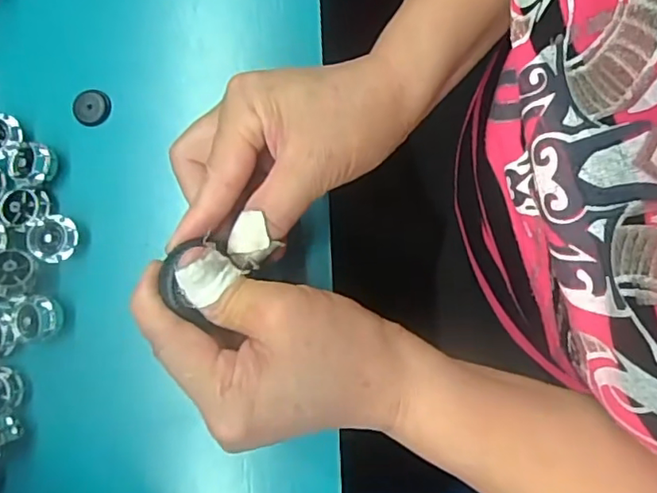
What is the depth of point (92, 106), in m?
0.330
